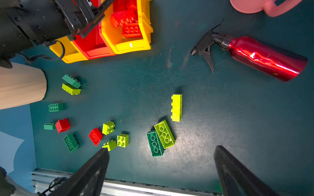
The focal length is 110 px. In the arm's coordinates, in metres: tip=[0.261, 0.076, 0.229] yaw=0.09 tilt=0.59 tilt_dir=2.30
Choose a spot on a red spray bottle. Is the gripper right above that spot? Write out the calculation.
Red spray bottle: pixel (265, 56)
Going straight down, the gripper lands at: (185, 110)
Gap right in the image ≈ 0.148 m
Gap up in the image ≈ 0.110 m
Image right, in the arm's axes = (cos(yaw), sin(yaw)) = (cos(0.09), sin(0.09)) = (0.996, 0.090)
Image up, in the arm's axes = (-sin(yaw), cos(yaw)) = (-0.090, 0.996)
Move = gap right × image right + gap up × image up = 0.148 × (0.996, 0.090) + 0.110 × (-0.090, 0.996) = (0.138, 0.123) m
Goal = tip + move = (0.261, 0.076) + (0.138, 0.123) = (0.399, 0.199) m
Distance to move = √(0.138² + 0.123²) = 0.185 m
Lined up (within 0.02 m)? 0.185 ≥ 0.02, so no
